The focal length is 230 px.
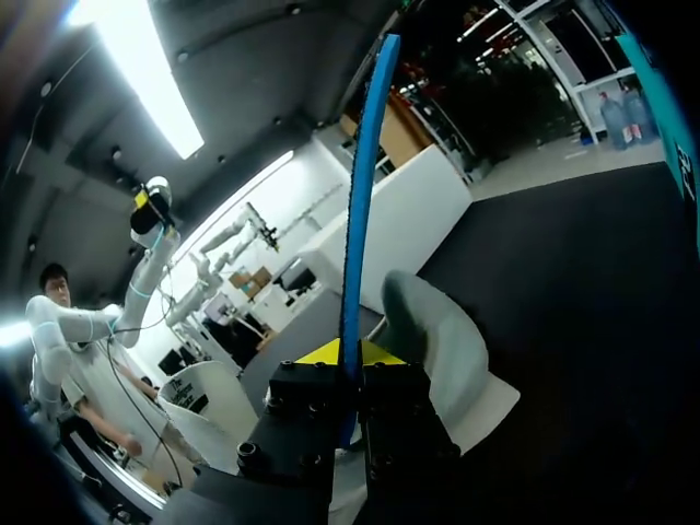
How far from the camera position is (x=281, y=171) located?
4.714 m

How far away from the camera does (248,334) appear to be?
13.092 feet

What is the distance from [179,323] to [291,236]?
3.208 m

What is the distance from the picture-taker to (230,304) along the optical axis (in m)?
4.027

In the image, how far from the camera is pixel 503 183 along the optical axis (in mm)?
2164

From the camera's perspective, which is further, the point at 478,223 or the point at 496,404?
the point at 478,223

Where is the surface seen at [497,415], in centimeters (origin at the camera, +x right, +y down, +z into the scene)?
(9.4, 10.1, 10.1)

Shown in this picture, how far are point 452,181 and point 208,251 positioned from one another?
4.763 feet

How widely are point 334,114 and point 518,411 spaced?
18.225 ft

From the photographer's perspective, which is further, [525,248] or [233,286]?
[233,286]

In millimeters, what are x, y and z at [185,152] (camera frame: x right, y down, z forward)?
(-1746, -1107, 1781)

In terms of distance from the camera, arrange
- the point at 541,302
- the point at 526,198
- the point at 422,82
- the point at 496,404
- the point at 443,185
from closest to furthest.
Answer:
the point at 496,404
the point at 541,302
the point at 526,198
the point at 443,185
the point at 422,82

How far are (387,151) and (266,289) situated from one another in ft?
10.280

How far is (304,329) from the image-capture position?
0.538 metres

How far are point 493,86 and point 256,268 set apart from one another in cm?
564.7

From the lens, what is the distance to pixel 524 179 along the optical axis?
1.847 metres

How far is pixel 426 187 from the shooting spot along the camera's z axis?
0.376 meters

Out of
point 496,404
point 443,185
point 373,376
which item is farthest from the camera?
point 443,185

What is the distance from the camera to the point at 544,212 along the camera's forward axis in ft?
0.733

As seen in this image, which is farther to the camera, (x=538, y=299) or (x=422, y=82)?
(x=422, y=82)

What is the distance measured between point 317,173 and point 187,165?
2825 mm

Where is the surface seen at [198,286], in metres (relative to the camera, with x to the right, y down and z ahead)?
(-1.162, 0.212, 1.473)

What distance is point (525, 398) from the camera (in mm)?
100
